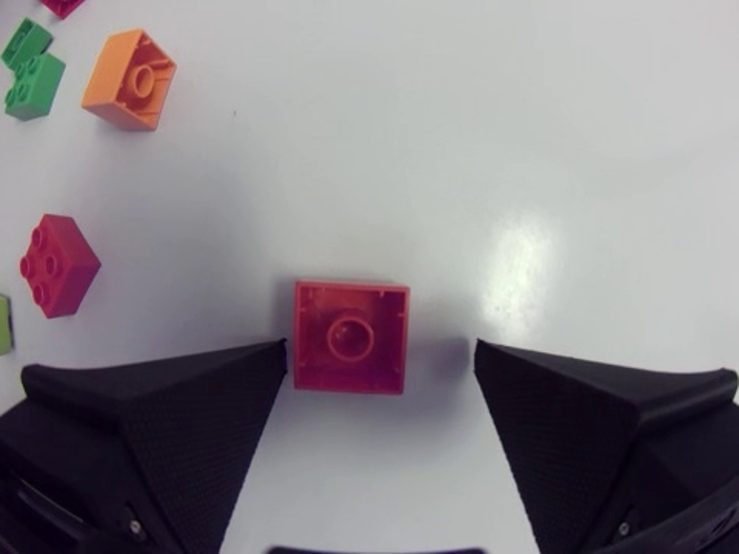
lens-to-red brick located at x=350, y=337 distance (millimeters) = 110
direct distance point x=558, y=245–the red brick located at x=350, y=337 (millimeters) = 84
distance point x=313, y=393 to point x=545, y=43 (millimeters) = 175
